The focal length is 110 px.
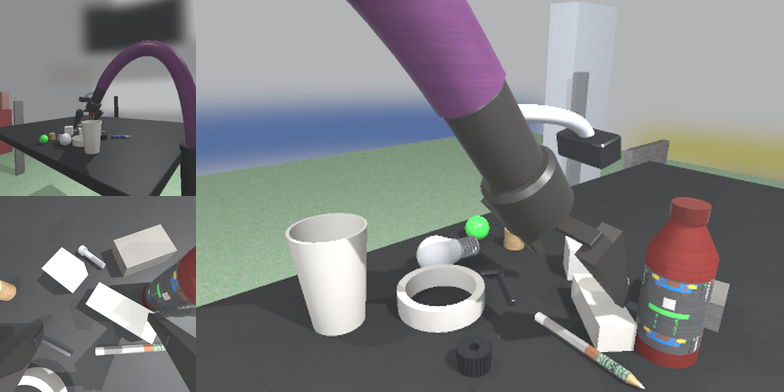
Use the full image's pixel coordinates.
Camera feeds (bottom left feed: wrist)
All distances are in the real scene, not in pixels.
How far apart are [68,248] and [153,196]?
20.4cm

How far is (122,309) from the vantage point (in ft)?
0.449

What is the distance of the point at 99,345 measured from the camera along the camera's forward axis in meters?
0.155

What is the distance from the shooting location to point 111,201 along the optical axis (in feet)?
0.711

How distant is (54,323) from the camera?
0.167 metres

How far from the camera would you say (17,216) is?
0.221 meters

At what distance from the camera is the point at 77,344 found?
0.158m

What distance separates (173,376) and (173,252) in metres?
0.168

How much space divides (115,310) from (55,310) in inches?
3.74

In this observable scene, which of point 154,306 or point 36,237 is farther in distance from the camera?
point 36,237

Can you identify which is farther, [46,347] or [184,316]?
[46,347]

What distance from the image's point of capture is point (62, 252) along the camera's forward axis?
14.8 centimetres

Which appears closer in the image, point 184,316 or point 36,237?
point 184,316

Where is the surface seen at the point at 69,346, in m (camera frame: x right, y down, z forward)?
(-0.040, 0.076, 0.157)

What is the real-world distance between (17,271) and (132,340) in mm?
218

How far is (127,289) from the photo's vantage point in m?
0.172

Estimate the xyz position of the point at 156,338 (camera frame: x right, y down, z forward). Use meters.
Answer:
(0.084, 0.063, 0.153)
